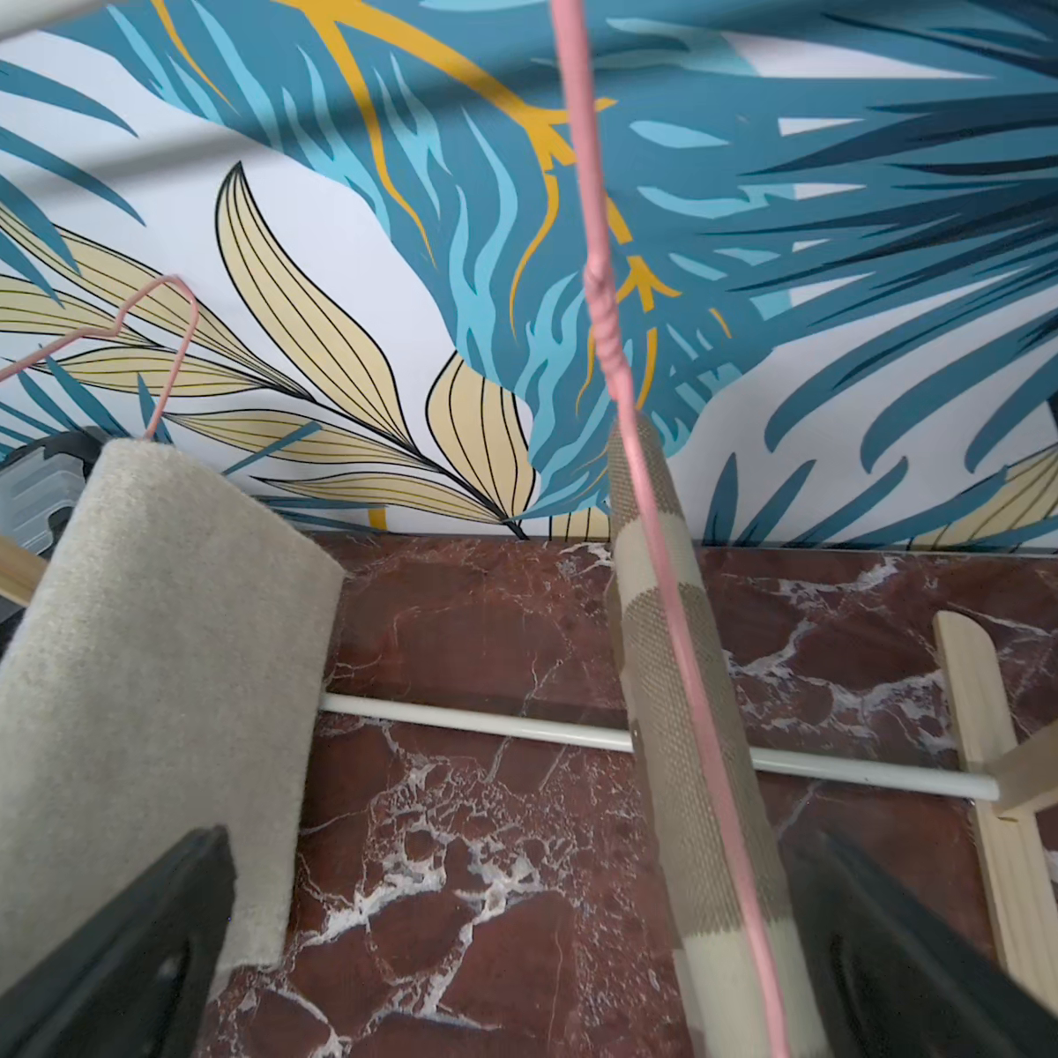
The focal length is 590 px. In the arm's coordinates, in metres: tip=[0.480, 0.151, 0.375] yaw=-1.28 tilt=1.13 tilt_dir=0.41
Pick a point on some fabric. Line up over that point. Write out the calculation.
Fabric: at (138, 733)
Going straight down, the gripper lands at: (646, 975)
Gap right in the picture: about -0.261 m
Gap up in the picture: about 0.097 m
Picture right, in the arm's axes = (cos(yaw), sin(yaw)) = (cos(-1.28), sin(-1.28)) = (0.287, -0.958)
Picture up, in the arm's axes = (-sin(yaw), cos(yaw)) = (0.958, 0.287)
Move = gap right * picture right + gap up * picture up = -0.261 * (0.287, -0.958) + 0.097 * (0.958, 0.287) = (0.018, 0.278) m
New position = tip + move = (0.480, 0.151) + (0.018, 0.278) = (0.498, 0.429) m
Length of the move = sqrt(0.018^2 + 0.278^2) = 0.279 m
Lined up to begin with (within 0.02 m)? 0.279 >= 0.02, so no
